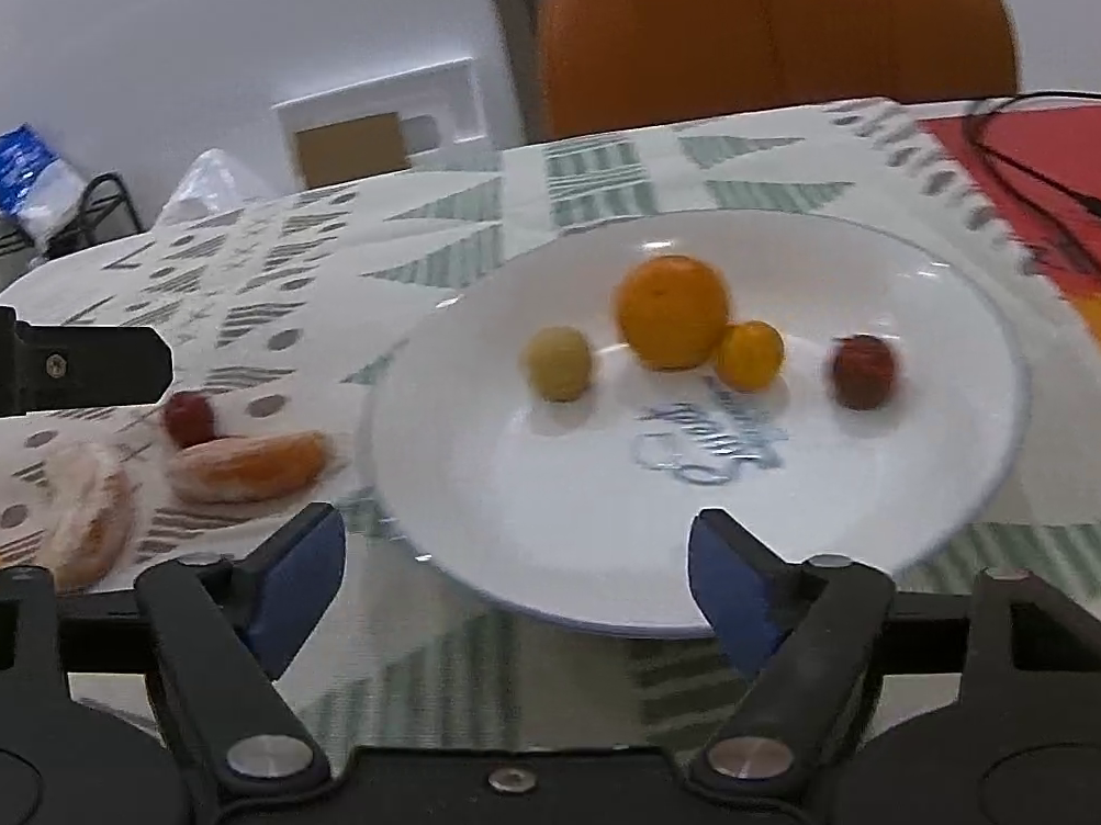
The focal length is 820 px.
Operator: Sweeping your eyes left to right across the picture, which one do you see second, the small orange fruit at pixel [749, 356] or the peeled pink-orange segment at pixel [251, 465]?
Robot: The small orange fruit
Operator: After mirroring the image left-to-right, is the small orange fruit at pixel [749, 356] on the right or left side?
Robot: Left
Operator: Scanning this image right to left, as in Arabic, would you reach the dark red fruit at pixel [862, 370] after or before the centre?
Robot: Before
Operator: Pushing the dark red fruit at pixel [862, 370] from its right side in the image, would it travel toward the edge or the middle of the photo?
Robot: The middle
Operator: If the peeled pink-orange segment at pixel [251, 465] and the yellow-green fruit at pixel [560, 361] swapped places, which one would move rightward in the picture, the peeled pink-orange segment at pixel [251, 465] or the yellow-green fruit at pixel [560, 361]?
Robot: The peeled pink-orange segment
